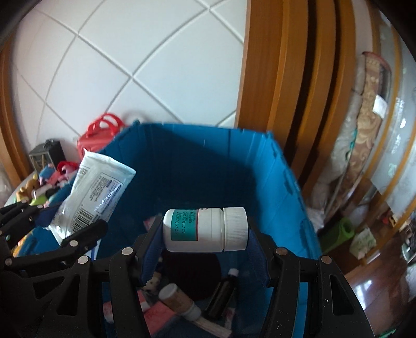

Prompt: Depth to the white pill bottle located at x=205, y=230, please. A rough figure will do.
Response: I'd say 10 cm.

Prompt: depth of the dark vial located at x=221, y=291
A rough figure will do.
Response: I'd estimate 32 cm.

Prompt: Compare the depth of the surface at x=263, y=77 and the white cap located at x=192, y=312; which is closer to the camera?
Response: The closer one is the white cap located at x=192, y=312.

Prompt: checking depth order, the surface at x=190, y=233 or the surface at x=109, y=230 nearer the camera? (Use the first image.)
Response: That's the surface at x=190, y=233.

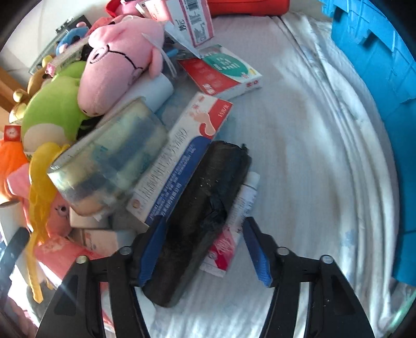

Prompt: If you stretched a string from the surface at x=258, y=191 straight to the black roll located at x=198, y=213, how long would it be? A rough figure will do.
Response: Around 6 cm.

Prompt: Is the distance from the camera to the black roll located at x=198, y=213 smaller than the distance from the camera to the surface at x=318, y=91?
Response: Yes.

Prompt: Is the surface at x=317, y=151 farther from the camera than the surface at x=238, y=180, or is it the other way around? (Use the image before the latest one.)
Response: The surface at x=317, y=151 is the farther one.

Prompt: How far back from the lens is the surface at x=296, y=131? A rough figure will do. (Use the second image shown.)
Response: Maybe 14 cm.

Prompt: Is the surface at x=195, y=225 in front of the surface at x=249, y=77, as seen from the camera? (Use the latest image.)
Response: Yes.

